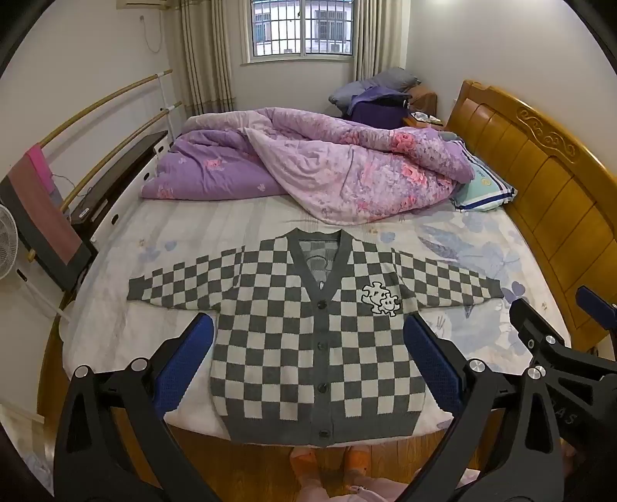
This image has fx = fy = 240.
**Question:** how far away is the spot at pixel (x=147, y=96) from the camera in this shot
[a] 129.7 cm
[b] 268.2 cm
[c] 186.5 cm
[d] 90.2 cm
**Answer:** [c]

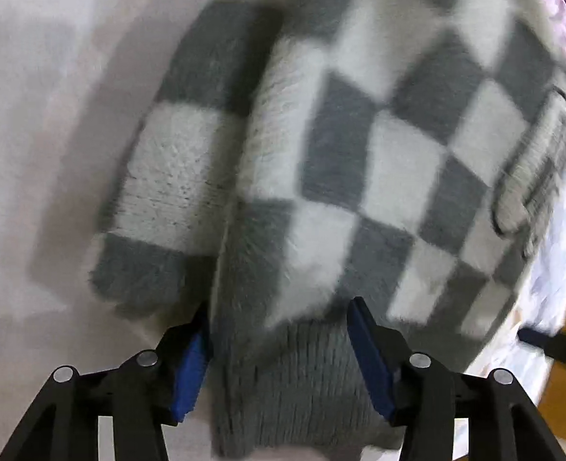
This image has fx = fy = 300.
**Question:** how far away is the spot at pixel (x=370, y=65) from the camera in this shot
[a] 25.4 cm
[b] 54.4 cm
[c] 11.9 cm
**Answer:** [c]

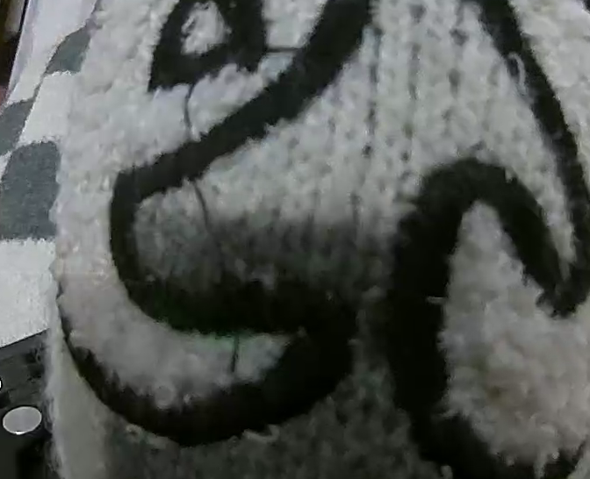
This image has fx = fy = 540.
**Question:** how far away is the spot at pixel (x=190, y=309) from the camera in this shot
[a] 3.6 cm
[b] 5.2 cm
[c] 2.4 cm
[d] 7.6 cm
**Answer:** [b]

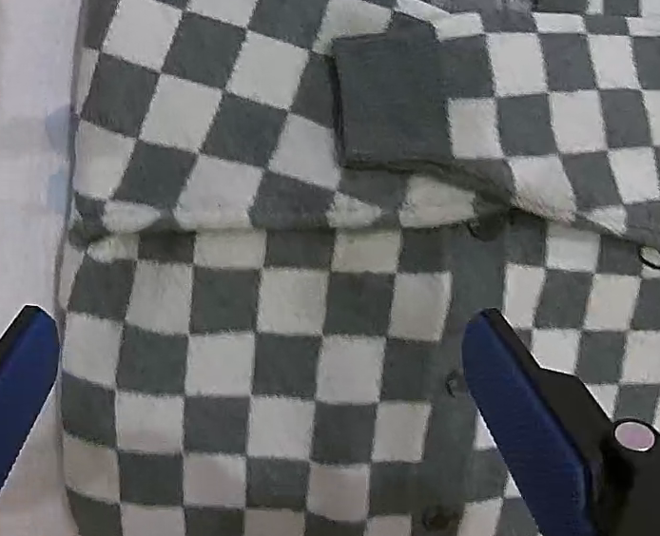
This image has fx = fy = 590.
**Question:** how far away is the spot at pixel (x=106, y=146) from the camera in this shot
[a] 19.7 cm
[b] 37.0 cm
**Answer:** [b]

